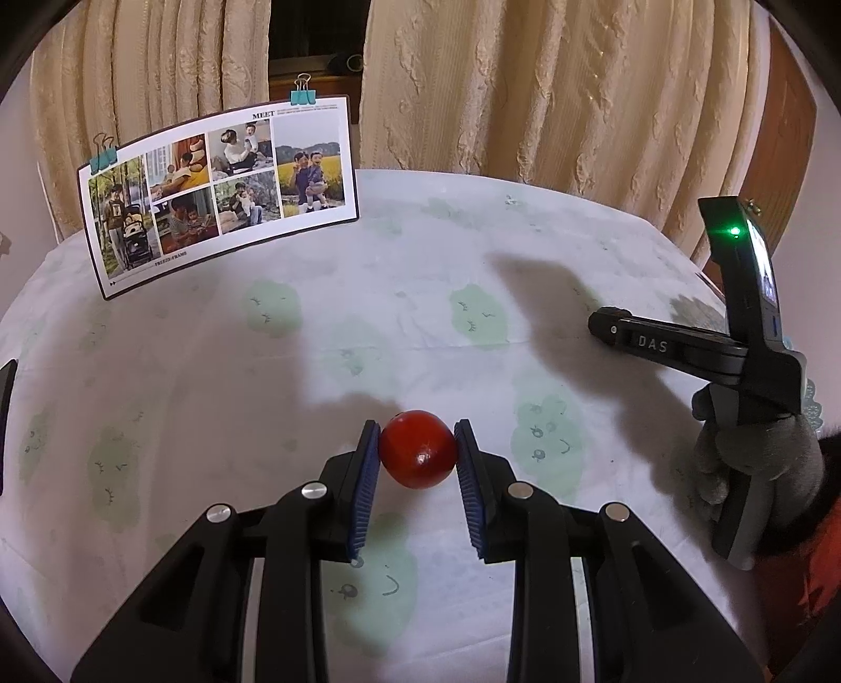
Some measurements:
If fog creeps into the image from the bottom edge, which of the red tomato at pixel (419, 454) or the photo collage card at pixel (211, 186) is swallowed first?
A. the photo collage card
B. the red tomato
B

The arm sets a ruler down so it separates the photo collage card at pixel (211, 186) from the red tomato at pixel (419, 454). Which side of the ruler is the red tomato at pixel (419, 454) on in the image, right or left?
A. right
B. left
A

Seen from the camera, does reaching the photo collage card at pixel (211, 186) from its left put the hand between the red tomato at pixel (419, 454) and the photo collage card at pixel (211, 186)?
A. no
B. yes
A

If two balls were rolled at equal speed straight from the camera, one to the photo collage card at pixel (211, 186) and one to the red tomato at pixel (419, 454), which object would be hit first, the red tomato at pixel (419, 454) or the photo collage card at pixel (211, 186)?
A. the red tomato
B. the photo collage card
A

